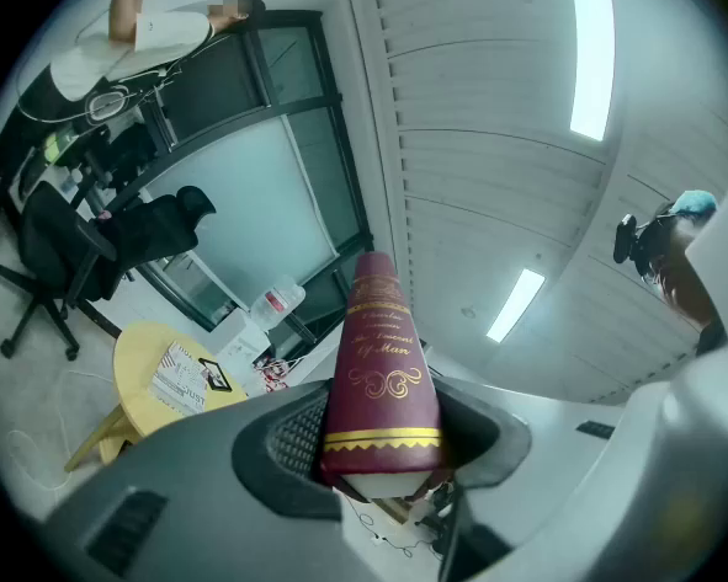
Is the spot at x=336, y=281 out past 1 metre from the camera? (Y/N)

Y.

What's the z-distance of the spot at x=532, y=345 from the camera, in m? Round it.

1.9

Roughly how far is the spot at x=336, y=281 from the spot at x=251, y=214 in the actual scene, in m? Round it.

1.3

